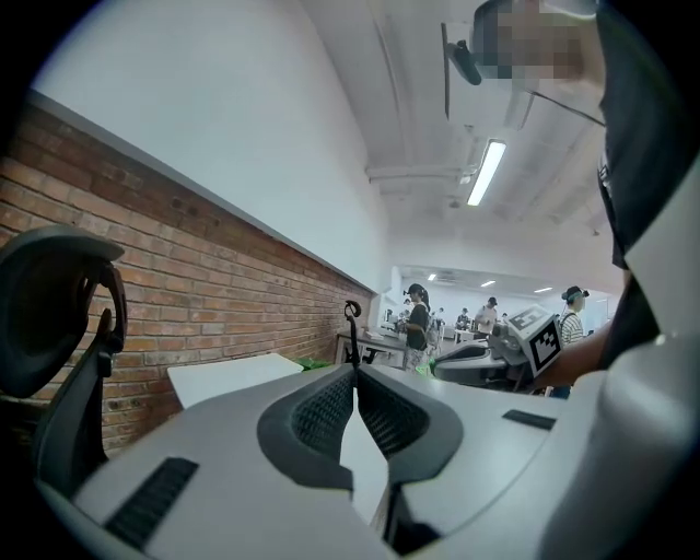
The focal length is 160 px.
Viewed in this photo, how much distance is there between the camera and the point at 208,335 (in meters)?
0.59

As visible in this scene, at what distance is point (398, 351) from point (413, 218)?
2837mm

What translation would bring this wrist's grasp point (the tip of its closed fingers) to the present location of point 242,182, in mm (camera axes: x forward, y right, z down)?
(441, -464, -468)

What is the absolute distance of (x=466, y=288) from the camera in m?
4.51

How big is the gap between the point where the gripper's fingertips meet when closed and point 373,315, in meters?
3.31

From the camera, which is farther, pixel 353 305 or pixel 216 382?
pixel 353 305

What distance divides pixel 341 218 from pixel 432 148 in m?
1.67

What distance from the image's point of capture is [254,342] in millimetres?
849

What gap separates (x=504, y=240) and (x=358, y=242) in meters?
3.28

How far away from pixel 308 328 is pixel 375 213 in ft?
6.49

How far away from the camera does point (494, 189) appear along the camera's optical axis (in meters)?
2.12

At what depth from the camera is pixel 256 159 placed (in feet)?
1.90

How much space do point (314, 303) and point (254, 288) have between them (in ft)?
2.13

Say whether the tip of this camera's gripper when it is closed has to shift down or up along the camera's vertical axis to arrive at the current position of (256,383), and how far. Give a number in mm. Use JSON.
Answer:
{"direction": "down", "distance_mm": 375}

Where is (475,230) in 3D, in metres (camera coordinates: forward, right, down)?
(2.935, 2.586, -1.087)

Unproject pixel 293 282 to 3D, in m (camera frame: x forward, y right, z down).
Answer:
(1.147, -0.420, 0.008)

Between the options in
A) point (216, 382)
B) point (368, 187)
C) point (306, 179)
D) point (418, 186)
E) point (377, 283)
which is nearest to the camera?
point (216, 382)

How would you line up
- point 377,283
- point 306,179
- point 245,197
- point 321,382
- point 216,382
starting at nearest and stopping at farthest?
point 321,382, point 216,382, point 245,197, point 306,179, point 377,283

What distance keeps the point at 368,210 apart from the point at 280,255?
152.4 centimetres

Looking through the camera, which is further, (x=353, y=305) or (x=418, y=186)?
(x=418, y=186)

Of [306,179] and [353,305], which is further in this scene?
[353,305]

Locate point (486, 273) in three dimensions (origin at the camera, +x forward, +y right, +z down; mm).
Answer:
(2836, 2727, -158)

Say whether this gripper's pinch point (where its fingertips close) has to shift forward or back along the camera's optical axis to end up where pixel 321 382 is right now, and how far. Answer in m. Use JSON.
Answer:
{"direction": "back", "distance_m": 0.026}

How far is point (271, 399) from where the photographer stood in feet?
0.21

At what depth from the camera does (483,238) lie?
2863 mm

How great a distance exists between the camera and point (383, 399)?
0.08 m

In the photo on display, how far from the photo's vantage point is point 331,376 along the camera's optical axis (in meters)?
0.09
